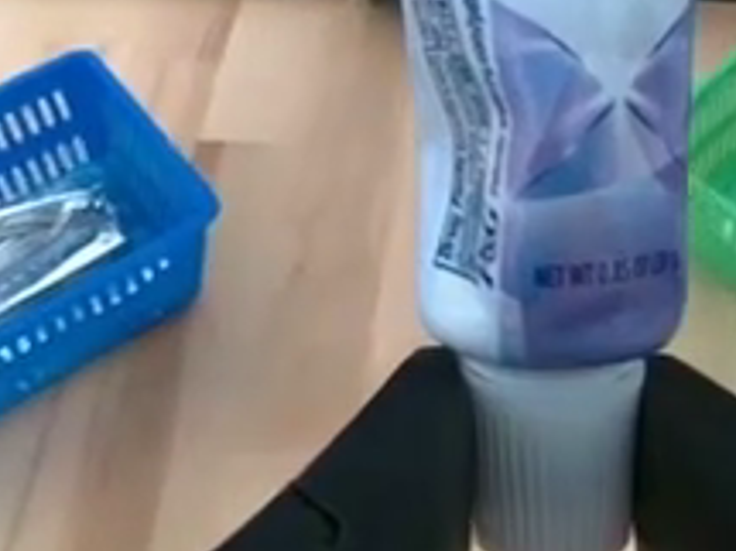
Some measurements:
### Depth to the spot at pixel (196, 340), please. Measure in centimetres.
Roughly 44.3cm from the viewpoint.

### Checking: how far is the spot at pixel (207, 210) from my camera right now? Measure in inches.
Close to 16.3in.

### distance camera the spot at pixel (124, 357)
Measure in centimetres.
Roughly 44.1cm.

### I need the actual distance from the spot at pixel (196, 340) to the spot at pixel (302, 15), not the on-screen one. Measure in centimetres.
19.5cm or so.

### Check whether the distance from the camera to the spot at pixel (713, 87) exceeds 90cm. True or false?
false

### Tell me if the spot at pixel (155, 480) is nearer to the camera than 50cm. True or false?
true

